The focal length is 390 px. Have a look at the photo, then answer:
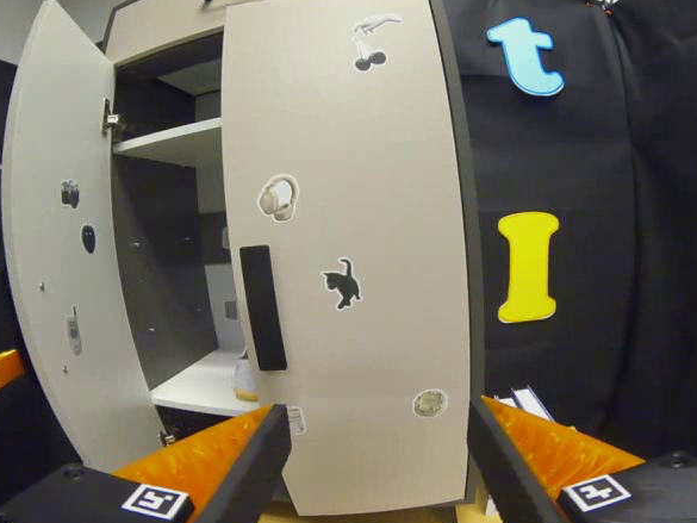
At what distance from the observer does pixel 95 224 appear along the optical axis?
1.473 feet

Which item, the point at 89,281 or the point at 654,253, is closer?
the point at 89,281

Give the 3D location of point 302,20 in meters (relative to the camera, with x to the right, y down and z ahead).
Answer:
(-0.061, -0.325, 0.373)

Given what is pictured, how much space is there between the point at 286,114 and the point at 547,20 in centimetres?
101.0

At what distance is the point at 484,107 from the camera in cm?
89.0

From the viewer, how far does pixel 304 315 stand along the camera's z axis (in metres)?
0.431

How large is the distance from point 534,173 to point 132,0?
1028 millimetres

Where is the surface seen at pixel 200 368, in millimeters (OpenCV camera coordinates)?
(-283, 235, 670)

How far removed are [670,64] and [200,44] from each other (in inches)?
42.38

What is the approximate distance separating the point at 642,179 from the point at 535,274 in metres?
0.469

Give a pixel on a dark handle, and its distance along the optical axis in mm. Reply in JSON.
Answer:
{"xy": [263, 307], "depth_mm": 415}

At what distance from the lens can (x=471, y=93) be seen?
0.883 m

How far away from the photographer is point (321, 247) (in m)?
0.419

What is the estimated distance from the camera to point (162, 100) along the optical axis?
0.595 metres

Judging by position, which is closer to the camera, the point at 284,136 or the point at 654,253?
the point at 284,136

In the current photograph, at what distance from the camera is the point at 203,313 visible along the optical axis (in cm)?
75.5

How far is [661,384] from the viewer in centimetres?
77.1

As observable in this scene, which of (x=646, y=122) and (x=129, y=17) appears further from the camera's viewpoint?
(x=646, y=122)
